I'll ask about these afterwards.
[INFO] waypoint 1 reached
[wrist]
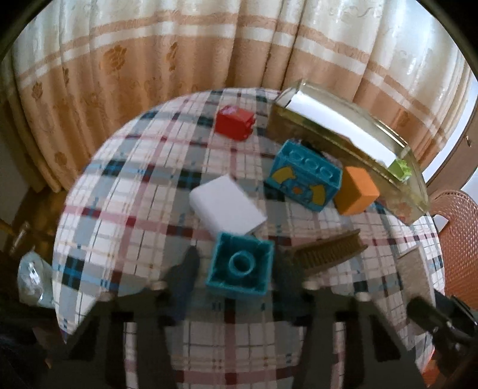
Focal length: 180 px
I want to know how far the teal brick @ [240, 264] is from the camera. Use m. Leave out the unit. 0.101
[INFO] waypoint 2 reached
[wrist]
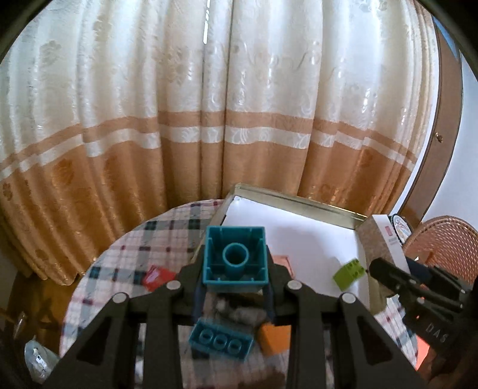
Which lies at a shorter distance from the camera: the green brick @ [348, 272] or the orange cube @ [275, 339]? orange cube
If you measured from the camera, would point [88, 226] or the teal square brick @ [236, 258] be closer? teal square brick @ [236, 258]
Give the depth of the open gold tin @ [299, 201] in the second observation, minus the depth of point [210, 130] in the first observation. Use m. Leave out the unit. 0.115
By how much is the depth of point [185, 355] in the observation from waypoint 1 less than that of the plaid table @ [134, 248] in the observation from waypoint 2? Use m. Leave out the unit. 0.184
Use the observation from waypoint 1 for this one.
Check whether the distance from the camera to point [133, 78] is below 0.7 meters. Yes
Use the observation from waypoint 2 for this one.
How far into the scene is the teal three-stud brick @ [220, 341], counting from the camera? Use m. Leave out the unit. 0.152
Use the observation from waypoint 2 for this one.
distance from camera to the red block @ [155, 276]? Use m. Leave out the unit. 0.214
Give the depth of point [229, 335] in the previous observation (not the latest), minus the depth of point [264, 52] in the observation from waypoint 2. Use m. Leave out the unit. -0.155
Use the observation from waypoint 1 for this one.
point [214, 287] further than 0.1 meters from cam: No
